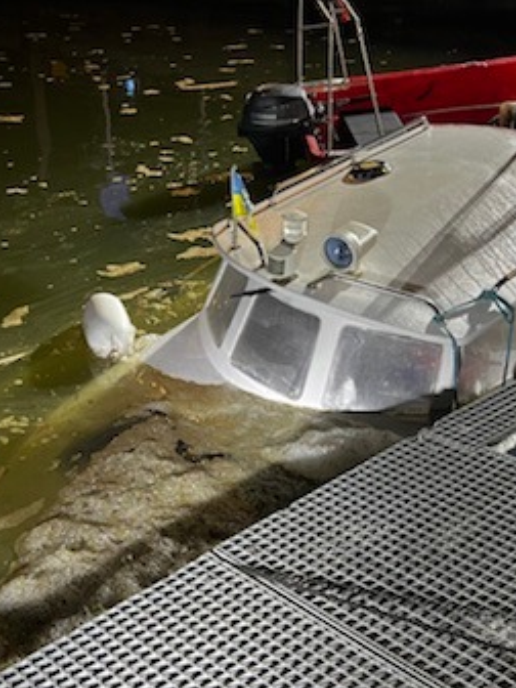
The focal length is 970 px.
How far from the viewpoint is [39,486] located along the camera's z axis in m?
6.99

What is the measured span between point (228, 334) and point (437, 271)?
1551 millimetres

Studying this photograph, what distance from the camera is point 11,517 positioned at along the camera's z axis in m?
6.68

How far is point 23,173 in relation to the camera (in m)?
14.0

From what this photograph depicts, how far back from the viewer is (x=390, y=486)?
4.52 metres

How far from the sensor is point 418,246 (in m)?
6.82

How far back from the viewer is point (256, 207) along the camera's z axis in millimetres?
7634

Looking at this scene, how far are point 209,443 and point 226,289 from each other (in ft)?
3.75

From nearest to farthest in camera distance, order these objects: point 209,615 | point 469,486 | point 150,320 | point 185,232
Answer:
point 209,615
point 469,486
point 150,320
point 185,232

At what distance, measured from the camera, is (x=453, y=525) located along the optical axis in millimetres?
4182

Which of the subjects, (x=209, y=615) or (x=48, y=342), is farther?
(x=48, y=342)

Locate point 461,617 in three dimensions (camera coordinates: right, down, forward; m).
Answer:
(0.75, 1.01, 3.66)

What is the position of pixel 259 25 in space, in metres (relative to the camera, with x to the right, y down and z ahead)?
(0.02, -8.16, 24.84)

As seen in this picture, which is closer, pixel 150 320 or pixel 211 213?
pixel 150 320

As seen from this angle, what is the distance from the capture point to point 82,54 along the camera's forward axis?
22.3 metres

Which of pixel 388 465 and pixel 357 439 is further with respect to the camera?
pixel 357 439

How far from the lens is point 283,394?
6692 mm

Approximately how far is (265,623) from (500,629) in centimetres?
85

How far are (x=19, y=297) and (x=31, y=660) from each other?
22.9 feet

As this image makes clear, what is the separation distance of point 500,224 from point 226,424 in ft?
8.14

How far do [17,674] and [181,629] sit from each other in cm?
62

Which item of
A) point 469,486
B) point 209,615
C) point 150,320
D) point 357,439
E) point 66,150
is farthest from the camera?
point 66,150

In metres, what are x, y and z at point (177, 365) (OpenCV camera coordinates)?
(-0.63, 0.17, 7.58)
